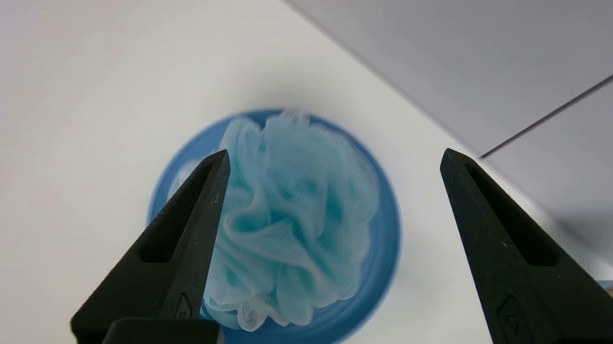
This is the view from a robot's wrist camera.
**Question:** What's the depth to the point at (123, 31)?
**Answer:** around 354 mm

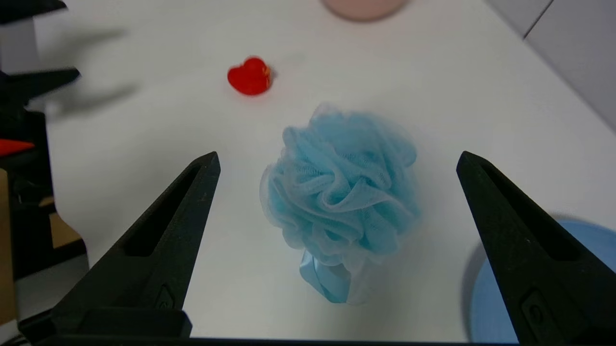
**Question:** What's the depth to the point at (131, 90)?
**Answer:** around 388 mm

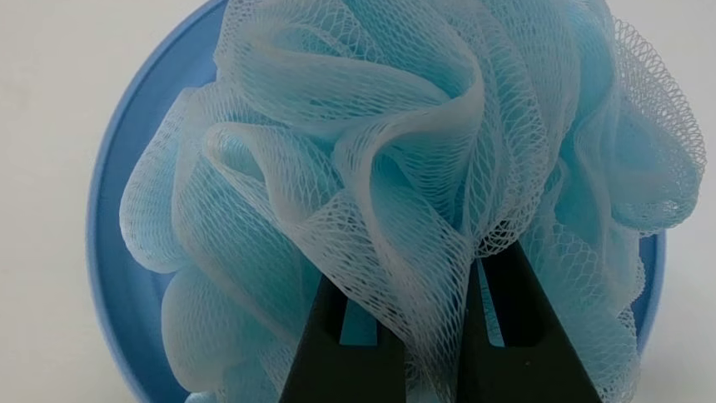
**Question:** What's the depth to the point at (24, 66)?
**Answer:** around 229 mm

